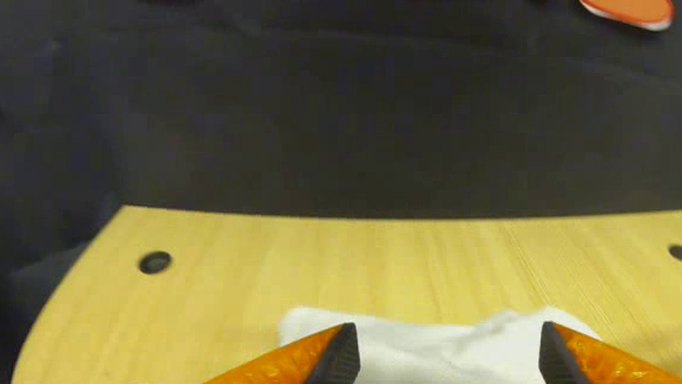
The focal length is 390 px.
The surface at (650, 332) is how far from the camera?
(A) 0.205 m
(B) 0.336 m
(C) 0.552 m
B
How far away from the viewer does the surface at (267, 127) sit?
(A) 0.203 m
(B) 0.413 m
B
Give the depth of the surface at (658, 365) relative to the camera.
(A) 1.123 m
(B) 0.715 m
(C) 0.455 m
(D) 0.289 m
D
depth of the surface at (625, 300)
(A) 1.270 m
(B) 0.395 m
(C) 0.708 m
B
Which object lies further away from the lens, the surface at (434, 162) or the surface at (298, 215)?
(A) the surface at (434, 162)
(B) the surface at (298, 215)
B
